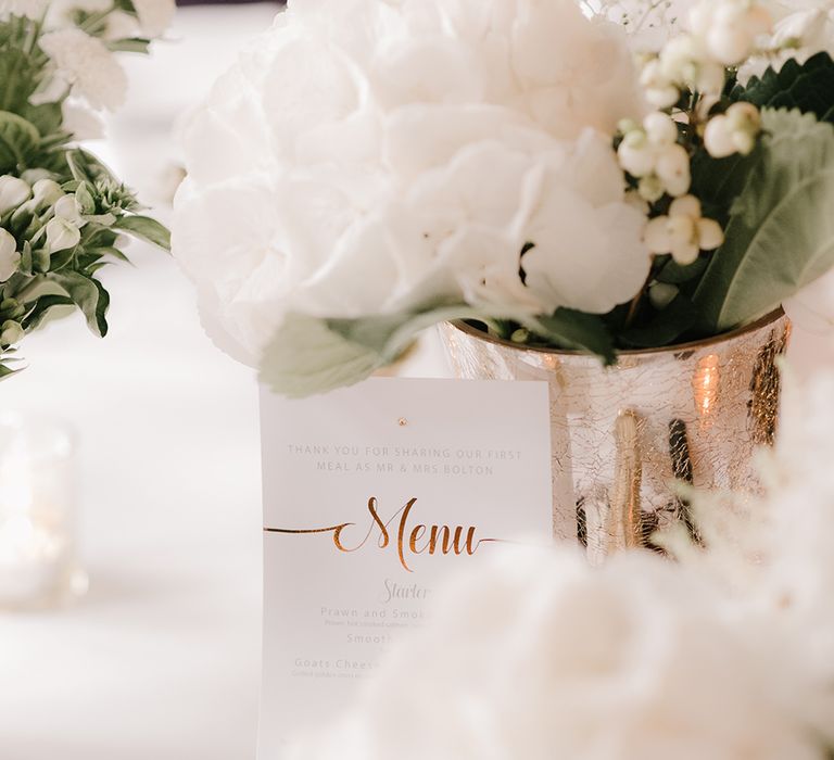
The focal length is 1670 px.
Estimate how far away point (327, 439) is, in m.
0.65
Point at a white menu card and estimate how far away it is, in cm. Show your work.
Position in the image: (382, 521)
Edges: (258, 756), (487, 381)
Apparent span = √((487 − 258)² + (756 − 381)²) = 439 px
Physical span ≈ 17.0 cm
Distance from the camera = focal length × physical span / apparent span = 1670 × 17.0 / 439 = 64.7 cm
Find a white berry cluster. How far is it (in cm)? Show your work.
Position in the image: (655, 156)
Edges: (634, 122), (672, 197)
Apparent span = √((672 − 634)² + (197 − 122)²) = 84 px
Physical span ≈ 2.7 cm
Distance from the camera = focal length × physical span / apparent span = 1670 × 2.7 / 84 = 53.7 cm
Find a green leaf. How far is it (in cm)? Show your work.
Position in the image: (343, 349)
Edges: (261, 372), (476, 309)
Apparent span = √((476 − 261)² + (372 − 309)²) = 224 px
Physical span ≈ 7.7 cm
Distance from the camera = focal length × physical span / apparent span = 1670 × 7.7 / 224 = 57.4 cm
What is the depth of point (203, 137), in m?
0.60
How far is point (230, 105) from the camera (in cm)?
59.1
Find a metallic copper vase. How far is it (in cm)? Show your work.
Position in the image: (643, 423)
Edges: (457, 375), (776, 417)
Apparent span = √((776 − 457)² + (417 − 375)²) = 322 px
Physical span ≈ 11.9 cm
Distance from the camera = focal length × physical span / apparent span = 1670 × 11.9 / 322 = 61.7 cm
